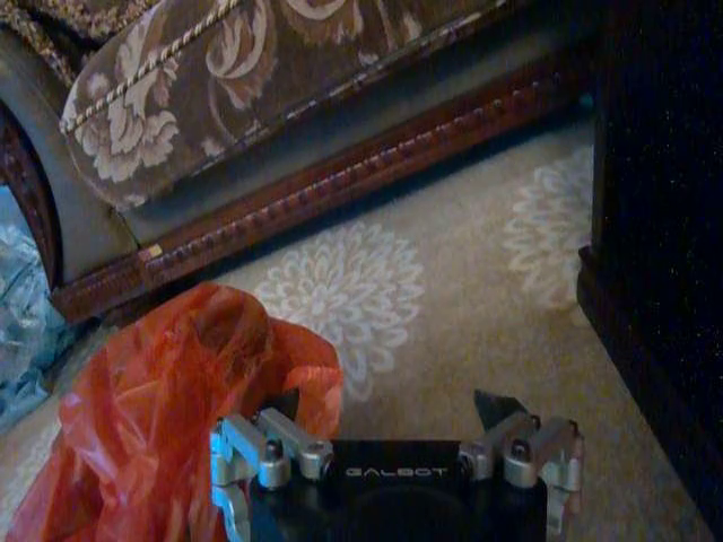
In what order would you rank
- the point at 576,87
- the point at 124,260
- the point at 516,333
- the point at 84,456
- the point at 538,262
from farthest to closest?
the point at 124,260
the point at 576,87
the point at 538,262
the point at 516,333
the point at 84,456

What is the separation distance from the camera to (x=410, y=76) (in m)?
0.72

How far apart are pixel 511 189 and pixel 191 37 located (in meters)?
0.65

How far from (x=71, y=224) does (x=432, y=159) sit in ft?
2.66

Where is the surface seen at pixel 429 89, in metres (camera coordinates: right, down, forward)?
(0.132, -0.284, 0.740)

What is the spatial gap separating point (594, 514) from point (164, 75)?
790mm

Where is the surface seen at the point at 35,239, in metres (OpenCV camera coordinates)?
(-0.744, -0.064, 0.826)

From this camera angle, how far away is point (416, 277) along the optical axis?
72.4 centimetres

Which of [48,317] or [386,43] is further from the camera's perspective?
[48,317]

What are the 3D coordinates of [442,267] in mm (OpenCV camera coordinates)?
(151, -16, 715)

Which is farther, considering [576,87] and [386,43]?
[576,87]

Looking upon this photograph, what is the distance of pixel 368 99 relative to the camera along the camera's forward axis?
2.419 feet

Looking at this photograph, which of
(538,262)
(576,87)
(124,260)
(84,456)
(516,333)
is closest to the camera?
(84,456)

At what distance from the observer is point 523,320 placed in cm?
57.5

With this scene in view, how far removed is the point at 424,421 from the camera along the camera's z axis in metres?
0.53

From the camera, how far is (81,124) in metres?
0.67

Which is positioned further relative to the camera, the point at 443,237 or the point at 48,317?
the point at 48,317

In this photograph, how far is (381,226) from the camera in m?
0.87

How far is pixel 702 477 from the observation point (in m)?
0.35

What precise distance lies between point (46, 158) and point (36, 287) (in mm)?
311

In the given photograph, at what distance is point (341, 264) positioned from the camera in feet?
2.75

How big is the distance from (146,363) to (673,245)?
0.50 meters

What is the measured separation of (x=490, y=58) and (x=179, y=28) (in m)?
0.57
